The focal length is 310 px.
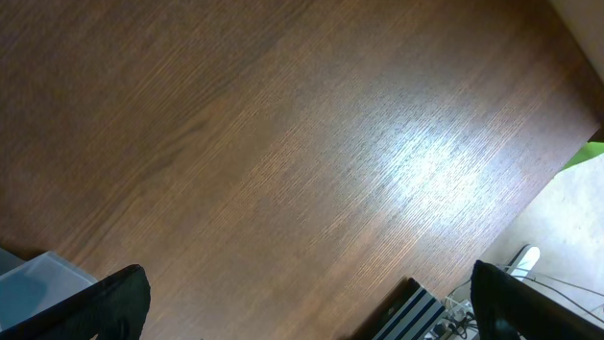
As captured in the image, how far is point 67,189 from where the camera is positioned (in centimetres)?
30.9

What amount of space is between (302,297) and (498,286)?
0.33m

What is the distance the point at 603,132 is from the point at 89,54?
2.064 ft

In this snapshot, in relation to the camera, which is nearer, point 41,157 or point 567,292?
point 41,157

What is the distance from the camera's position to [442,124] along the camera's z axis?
37.8 cm

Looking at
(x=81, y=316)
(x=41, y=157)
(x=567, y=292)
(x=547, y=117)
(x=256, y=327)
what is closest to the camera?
(x=81, y=316)

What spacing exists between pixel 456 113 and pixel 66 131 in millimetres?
427

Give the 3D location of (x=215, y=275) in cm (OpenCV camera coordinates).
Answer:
(-9.9, 12.1, 35.5)

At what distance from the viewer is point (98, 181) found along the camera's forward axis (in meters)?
0.31

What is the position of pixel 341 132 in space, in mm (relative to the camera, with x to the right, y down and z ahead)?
(45, -43, 355)

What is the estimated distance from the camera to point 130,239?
33.0cm

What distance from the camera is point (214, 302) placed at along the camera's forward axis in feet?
1.19

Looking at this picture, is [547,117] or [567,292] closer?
[547,117]

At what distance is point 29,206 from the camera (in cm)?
30.5

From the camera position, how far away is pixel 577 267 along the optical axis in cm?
148.4

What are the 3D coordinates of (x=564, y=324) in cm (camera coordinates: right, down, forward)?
(5.1, 3.0, 6.1)

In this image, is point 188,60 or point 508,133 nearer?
point 188,60

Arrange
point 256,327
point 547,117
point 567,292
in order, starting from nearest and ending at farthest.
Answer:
point 256,327 → point 547,117 → point 567,292

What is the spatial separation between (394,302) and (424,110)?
0.811 ft

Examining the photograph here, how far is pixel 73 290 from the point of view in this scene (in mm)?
318

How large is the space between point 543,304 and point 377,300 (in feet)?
1.21

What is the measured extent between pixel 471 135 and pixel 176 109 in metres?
0.35

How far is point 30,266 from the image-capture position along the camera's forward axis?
1.001ft
